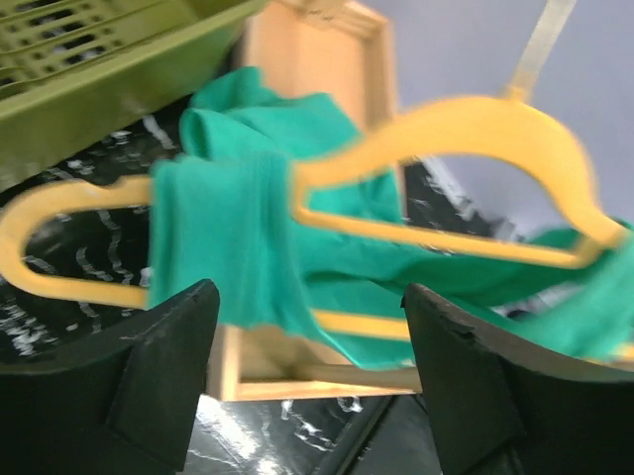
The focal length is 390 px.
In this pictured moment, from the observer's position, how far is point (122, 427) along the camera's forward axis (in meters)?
0.08

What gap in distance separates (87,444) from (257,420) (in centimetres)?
38.4

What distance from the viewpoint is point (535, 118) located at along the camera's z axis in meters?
0.17

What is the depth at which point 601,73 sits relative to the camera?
0.54m

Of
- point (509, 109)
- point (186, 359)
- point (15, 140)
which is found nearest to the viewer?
point (186, 359)

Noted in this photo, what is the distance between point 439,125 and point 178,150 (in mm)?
354

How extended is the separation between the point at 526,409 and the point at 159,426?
8.2 centimetres

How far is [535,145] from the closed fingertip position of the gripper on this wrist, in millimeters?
124

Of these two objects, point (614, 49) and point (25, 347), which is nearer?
point (25, 347)

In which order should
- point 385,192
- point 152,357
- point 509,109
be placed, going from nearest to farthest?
point 152,357 < point 509,109 < point 385,192

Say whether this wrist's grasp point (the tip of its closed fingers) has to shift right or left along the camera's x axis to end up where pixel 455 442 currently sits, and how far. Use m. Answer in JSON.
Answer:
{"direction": "right", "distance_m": 0.037}

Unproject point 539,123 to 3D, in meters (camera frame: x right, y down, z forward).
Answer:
(0.100, -0.053, 0.172)

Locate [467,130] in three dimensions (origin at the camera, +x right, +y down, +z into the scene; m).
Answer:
(0.068, -0.051, 0.175)

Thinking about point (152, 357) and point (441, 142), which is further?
point (441, 142)

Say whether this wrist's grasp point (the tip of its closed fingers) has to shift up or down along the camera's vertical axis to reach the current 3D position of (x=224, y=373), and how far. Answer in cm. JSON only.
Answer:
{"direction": "down", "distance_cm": 10.4}

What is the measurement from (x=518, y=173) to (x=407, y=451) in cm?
49.9

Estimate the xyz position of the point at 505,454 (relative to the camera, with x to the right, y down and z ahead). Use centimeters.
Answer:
(3.7, 4.2, 7.5)

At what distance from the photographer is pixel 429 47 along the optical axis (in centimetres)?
65.0

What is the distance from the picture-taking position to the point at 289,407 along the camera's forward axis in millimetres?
435

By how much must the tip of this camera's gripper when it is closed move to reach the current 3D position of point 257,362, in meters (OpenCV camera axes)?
(-0.065, 0.114, 0.273)

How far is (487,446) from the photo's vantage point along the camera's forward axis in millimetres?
81

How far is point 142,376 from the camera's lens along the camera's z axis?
3.31 inches

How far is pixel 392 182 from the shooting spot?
49.0cm

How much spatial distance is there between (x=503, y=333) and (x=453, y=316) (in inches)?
0.60

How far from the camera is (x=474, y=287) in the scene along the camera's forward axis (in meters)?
0.28

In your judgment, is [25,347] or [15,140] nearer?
[15,140]

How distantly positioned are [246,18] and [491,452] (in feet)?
1.25
